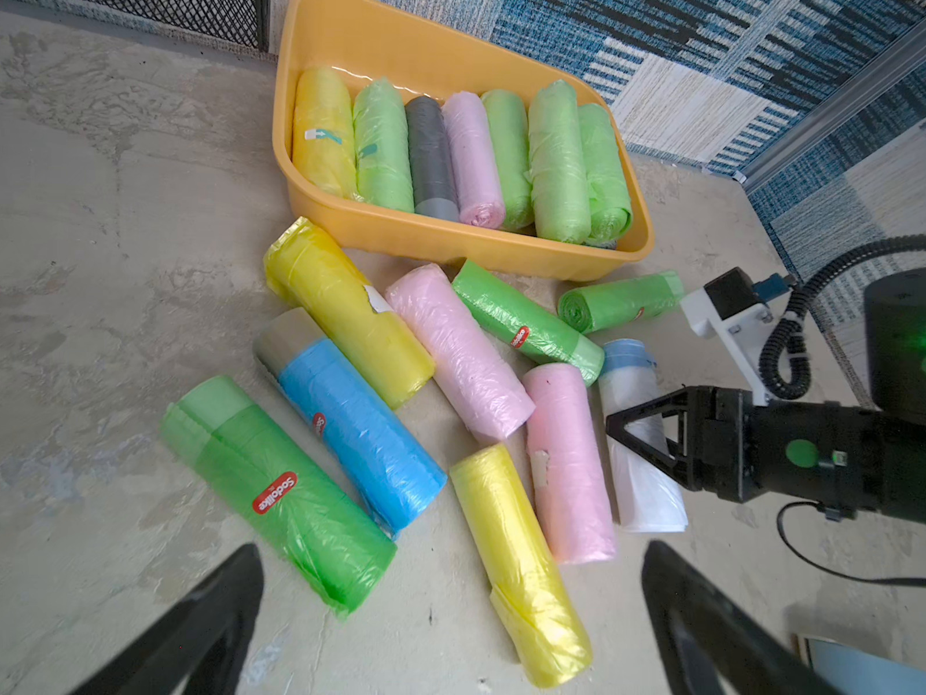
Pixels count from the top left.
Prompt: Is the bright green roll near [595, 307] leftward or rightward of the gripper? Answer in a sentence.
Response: From the hand's current position, the bright green roll near [595, 307] is to the right.

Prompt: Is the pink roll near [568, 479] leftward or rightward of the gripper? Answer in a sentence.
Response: From the hand's current position, the pink roll near [568, 479] is to the right.

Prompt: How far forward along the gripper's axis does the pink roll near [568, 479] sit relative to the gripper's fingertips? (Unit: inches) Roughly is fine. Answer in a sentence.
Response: The forward distance from the fingertips along the gripper's axis to the pink roll near [568, 479] is 6 in.

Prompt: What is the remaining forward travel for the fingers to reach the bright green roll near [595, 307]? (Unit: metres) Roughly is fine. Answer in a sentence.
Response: Looking down the gripper's axis, the fingertips are behind the bright green roll near [595, 307] by 0.27 m.

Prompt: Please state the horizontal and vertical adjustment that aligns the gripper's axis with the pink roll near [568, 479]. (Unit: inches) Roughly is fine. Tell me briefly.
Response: Move 3 in right and 5 in down.

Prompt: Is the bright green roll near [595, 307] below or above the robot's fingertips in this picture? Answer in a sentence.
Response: In the picture, the bright green roll near [595, 307] is above the robot's fingertips.

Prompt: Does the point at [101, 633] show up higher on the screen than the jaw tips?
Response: No.

